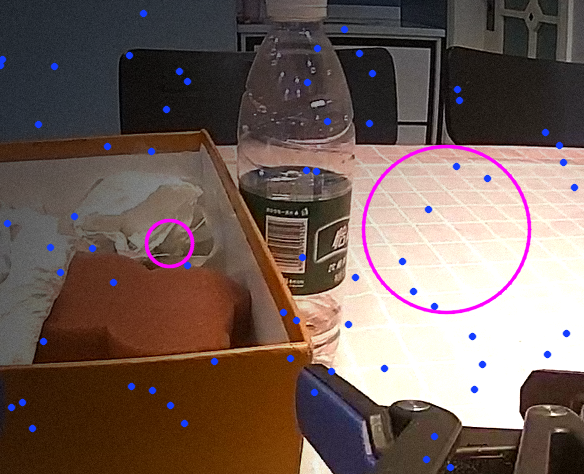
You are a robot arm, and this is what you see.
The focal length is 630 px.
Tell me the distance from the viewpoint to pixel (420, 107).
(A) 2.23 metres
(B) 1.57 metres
A
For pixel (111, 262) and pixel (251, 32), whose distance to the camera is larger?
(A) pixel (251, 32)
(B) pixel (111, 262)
A
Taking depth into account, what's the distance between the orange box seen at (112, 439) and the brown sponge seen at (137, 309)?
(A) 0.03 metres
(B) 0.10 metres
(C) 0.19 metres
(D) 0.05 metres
B
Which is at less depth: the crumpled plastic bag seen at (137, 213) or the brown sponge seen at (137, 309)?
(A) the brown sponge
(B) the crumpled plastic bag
A
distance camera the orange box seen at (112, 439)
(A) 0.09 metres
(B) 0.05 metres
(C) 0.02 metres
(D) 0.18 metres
D
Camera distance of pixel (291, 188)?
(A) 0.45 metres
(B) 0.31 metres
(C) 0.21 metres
B
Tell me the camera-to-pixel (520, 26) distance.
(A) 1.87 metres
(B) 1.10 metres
A
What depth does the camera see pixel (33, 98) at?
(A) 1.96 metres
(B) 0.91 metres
A
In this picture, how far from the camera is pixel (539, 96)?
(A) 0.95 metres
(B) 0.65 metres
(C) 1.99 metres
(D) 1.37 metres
A
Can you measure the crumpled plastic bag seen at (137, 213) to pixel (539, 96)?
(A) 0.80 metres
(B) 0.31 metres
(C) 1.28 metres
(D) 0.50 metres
A
